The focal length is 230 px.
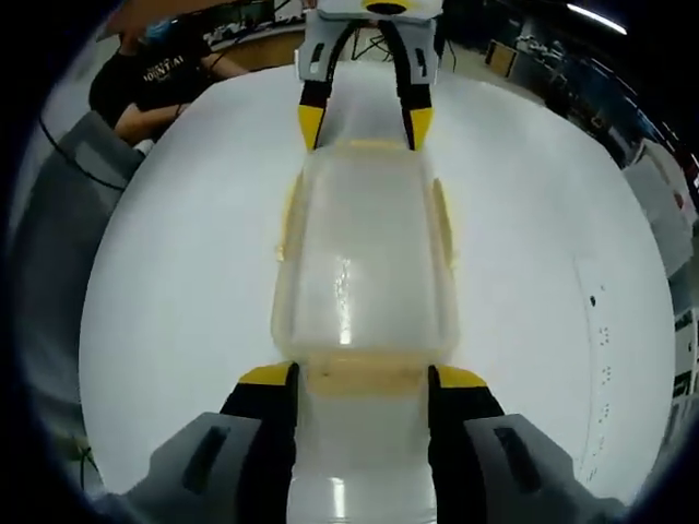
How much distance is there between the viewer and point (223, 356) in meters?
0.12

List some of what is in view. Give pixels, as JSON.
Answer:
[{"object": "black shirt", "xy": [153, 76]}, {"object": "clear plastic food container", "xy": [366, 257]}]

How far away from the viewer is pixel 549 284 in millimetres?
148

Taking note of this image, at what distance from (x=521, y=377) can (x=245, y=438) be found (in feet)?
0.55

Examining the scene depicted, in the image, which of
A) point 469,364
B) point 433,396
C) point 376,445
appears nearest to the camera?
point 433,396

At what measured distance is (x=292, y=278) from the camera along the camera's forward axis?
0.14m

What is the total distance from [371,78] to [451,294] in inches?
14.41

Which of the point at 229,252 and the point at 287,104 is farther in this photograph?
the point at 287,104

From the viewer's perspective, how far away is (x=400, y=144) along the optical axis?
202mm

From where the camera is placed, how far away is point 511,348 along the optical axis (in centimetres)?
12.8

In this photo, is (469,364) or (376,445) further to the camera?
(469,364)

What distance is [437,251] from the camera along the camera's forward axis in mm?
149

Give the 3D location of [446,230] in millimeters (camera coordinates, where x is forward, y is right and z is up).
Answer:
(158, 63, 25)

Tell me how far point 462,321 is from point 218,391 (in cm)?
16.7

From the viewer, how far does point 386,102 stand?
0.814 feet

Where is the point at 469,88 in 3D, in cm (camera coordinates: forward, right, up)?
(30.6, 21.1, 33.8)

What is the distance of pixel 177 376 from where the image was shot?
0.12m

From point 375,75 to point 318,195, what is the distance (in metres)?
0.31
